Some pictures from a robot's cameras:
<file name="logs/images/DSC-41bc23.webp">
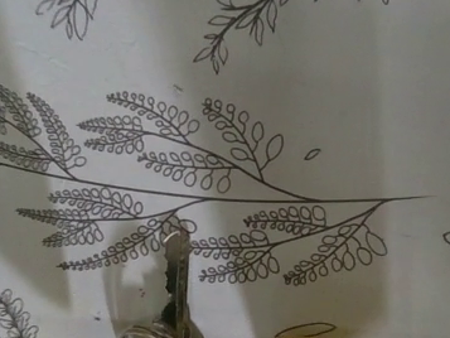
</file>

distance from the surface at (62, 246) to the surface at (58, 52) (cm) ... 3.8
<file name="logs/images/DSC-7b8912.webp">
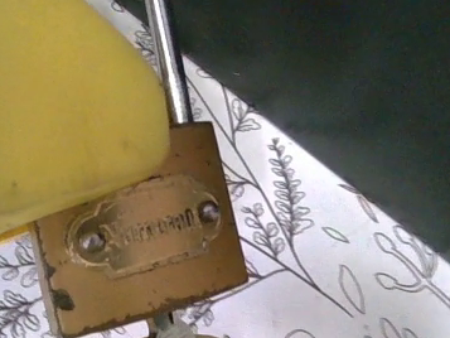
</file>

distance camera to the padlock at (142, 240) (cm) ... 6.4
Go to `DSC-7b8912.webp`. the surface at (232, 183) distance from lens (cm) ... 12.3
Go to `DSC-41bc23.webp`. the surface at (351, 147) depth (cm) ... 9.0
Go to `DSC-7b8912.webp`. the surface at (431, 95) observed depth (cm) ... 8.9
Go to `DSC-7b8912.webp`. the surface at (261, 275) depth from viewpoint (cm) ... 11.7
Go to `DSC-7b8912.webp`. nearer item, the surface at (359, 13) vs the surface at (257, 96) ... surface at (359, 13)
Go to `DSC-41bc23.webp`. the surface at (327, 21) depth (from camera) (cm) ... 8.9
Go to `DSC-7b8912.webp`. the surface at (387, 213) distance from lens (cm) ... 12.6
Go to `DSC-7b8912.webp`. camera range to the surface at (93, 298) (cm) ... 6.1
